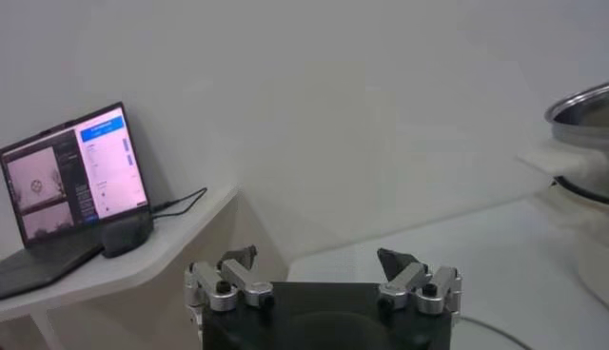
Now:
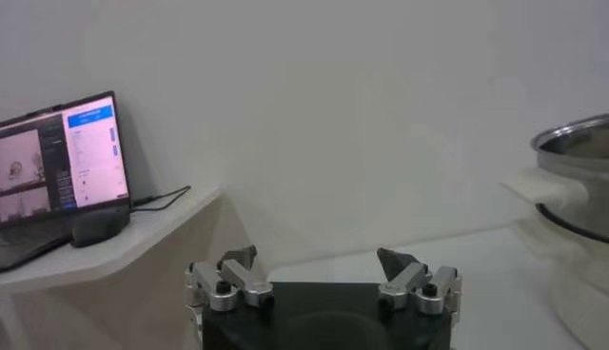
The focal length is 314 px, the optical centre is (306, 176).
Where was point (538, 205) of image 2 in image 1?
[557, 178]
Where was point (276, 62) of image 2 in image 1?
[279, 57]
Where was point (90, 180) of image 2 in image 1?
[109, 191]
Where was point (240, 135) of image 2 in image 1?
[250, 133]
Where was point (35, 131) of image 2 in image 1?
[50, 149]
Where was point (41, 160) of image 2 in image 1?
[59, 176]
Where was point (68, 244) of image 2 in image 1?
[100, 255]
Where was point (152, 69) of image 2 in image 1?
[157, 76]
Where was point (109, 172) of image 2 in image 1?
[127, 181]
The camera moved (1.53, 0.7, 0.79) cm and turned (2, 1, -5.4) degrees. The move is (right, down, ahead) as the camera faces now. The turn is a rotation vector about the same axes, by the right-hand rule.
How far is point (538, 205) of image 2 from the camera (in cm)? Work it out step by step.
Same point in image 1: (557, 178)
Lens distortion: small
With the camera's turn undone = (557, 178) rotated by (-2, -1, 5.4) degrees = (547, 212)
Shift in x = 547 − 538 = 9 px, too small to triangulate
Depth ≈ 35.9 cm
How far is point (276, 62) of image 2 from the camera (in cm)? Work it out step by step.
Same point in image 1: (279, 57)
Lens distortion: small
With the camera's turn undone = (279, 57) rotated by (-2, -1, 5.4) degrees = (285, 67)
Shift in x = 285 − 276 = 9 px, too small to triangulate
Depth ≈ 61.4 cm
